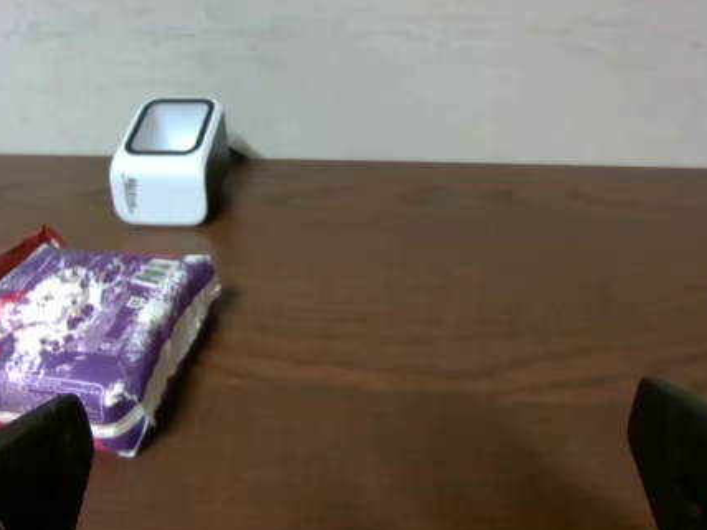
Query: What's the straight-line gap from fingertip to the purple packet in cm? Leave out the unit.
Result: 23.5
